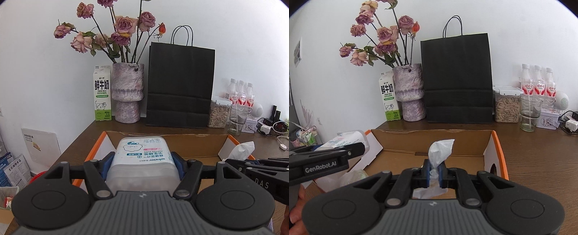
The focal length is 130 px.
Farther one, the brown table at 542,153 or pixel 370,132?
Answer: pixel 370,132
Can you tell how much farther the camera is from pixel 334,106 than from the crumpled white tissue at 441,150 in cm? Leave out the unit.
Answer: 77.7
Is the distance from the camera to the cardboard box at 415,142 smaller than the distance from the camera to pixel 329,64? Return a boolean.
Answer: True
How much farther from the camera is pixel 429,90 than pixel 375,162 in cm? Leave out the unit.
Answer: 16.5
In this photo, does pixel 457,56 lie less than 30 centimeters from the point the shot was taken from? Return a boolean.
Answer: False
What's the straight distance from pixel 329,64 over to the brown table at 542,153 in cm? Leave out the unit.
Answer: 135.1
